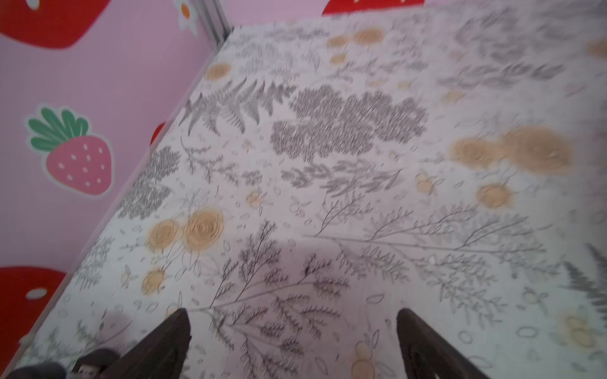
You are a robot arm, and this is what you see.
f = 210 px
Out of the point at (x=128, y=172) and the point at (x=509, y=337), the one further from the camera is the point at (x=128, y=172).
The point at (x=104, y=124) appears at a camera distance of 28.0 centimeters.
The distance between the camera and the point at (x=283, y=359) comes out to 13.5 centimeters.
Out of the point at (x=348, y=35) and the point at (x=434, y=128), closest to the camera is the point at (x=434, y=128).
